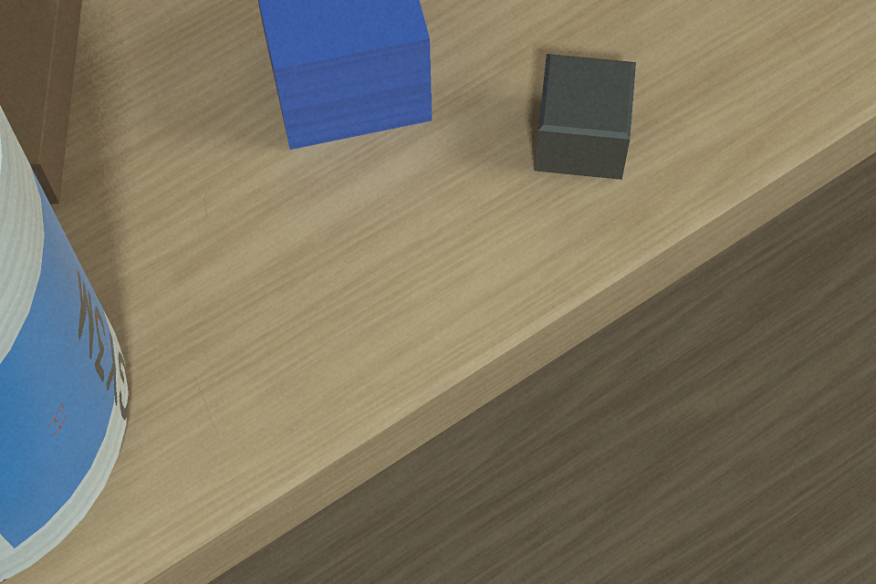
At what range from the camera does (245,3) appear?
39.7 cm

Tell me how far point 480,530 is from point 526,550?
4.1cm

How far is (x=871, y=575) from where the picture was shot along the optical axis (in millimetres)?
1248

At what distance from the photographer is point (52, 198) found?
0.37 meters

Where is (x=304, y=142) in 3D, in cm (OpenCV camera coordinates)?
(-3.3, -3.6, 37.7)

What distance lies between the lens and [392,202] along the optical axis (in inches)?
14.67

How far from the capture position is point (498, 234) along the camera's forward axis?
369 millimetres

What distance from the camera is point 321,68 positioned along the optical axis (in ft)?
1.15

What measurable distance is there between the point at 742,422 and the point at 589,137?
0.98 metres

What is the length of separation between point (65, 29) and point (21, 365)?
0.13 meters

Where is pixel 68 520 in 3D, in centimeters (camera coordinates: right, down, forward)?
(-7.8, 4.8, 32.8)

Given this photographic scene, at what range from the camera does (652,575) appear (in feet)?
4.10

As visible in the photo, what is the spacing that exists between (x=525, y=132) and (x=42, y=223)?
14.2 centimetres

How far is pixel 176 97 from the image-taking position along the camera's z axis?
1.265 ft

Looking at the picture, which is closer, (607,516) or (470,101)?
(470,101)

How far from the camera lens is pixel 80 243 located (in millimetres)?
369

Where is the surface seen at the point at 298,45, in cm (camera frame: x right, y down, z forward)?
(-3.1, -5.6, 34.9)

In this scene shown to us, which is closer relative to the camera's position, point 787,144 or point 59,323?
point 59,323

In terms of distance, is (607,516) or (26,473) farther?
(607,516)

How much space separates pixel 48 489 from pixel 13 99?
0.332 ft

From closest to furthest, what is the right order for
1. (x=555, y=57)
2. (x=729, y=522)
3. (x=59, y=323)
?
1. (x=59, y=323)
2. (x=555, y=57)
3. (x=729, y=522)

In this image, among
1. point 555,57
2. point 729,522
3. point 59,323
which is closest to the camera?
point 59,323

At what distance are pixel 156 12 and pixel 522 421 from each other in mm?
939
